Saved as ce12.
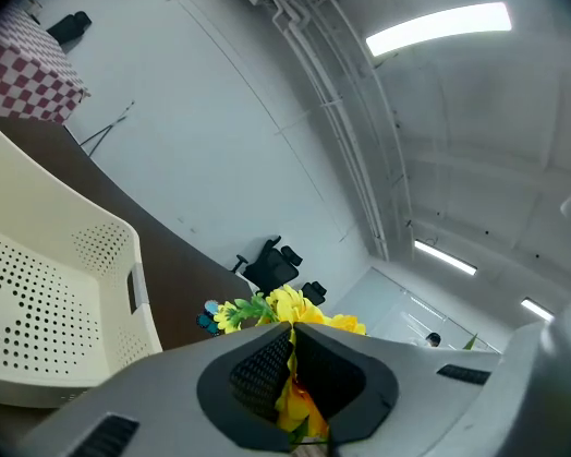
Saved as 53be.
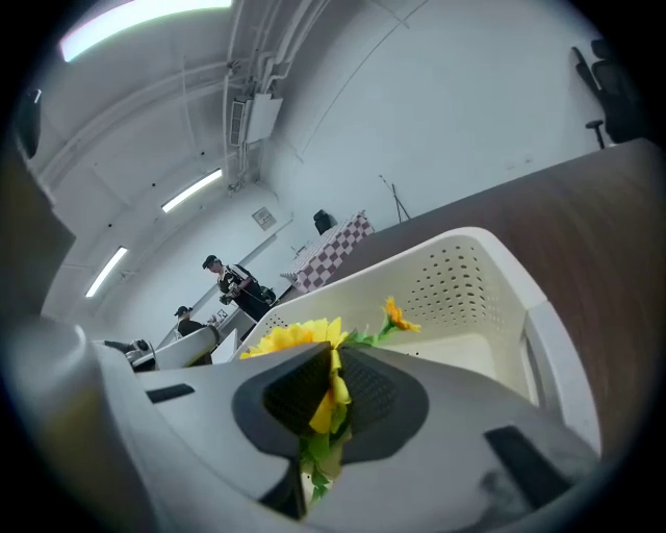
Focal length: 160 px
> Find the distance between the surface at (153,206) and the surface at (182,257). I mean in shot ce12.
The distance is about 6ft.
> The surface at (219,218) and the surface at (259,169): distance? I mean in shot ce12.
Close to 3ft.
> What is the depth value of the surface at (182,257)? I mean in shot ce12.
Estimated at 2ft.
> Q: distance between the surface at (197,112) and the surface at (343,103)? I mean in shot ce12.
approx 7ft
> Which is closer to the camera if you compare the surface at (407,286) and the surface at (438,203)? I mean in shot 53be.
That's the surface at (407,286).
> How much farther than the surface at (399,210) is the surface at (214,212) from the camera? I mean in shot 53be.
It's 3ft farther away.
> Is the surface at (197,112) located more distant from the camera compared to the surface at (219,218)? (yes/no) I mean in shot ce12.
no
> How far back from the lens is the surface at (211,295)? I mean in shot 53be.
Roughly 10ft from the viewpoint.
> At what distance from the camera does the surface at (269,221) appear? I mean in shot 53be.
The surface at (269,221) sits about 13ft away.
